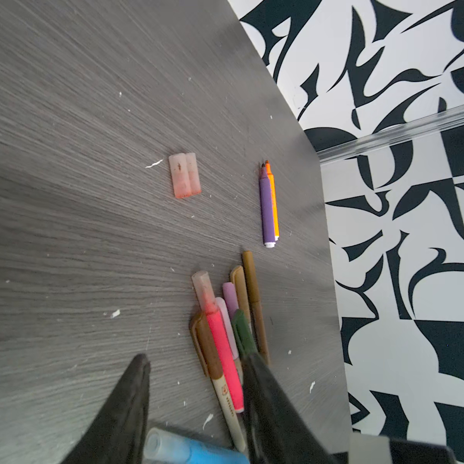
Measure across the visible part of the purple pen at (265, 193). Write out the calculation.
Real span ≈ 12.2 cm
Opposite edges: (263, 164), (270, 247)
Span in pixels = √((270 − 263)² + (247 − 164)²) = 83 px
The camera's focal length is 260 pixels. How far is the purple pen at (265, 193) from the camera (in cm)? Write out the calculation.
Distance from the camera = focal length × real span / span in pixels = 260 × 12.2 / 83 = 38.2 cm
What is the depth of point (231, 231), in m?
0.312
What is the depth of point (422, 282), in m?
0.652
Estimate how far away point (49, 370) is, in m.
0.137
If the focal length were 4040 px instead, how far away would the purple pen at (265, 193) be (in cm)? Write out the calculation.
Distance from the camera = focal length × real span / span in pixels = 4040 × 12.2 / 83 = 593.8 cm
